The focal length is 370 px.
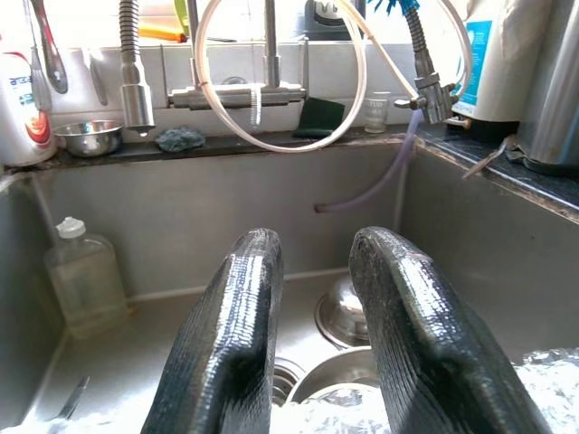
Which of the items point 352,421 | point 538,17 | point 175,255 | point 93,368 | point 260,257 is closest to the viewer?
point 260,257

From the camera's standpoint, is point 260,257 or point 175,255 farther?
point 175,255

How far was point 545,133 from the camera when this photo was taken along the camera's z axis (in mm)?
375

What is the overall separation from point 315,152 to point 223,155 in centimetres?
13.3

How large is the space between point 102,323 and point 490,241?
0.51 meters

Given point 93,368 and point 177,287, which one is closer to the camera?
point 93,368

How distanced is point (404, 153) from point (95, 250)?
45.3 centimetres

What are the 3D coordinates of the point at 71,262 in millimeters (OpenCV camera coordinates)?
(-279, 61, 447)

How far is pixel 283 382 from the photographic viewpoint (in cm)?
43.1

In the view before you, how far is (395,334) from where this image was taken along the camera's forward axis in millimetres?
69

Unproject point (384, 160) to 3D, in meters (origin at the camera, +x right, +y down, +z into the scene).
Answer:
(0.139, -0.083, 0.552)

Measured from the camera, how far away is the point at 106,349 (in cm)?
47.4

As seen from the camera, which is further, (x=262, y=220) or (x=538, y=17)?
(x=262, y=220)

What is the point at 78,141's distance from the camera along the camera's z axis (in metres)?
0.46

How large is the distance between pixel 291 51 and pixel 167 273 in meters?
0.38

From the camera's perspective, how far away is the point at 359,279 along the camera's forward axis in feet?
0.34

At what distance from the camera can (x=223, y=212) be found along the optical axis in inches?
20.93

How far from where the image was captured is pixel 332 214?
0.57 metres

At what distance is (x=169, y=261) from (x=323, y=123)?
1.039 ft

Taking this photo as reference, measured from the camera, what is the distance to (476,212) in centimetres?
41.7

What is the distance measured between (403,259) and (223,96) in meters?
0.45

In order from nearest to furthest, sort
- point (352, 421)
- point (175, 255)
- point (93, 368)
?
point (352, 421), point (93, 368), point (175, 255)

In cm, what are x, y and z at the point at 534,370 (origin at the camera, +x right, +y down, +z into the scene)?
(9.0, 5.8, 13.3)
